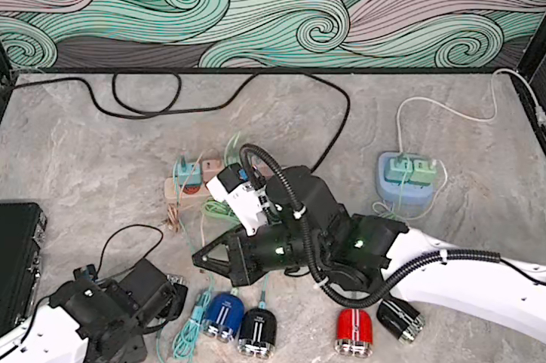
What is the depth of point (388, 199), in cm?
101.4
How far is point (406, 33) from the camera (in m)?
1.22
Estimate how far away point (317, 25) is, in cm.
120.5
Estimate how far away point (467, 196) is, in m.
1.03
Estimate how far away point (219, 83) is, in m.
1.22
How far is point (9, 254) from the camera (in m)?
0.89
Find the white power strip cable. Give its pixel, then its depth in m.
(544, 119), 1.189 m
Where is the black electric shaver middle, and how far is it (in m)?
(259, 333), 0.835 m
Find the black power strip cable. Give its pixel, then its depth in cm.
(150, 94), 120.3 cm
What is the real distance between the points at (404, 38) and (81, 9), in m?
0.71
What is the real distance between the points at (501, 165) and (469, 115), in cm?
13.0
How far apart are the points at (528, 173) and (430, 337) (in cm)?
40.6
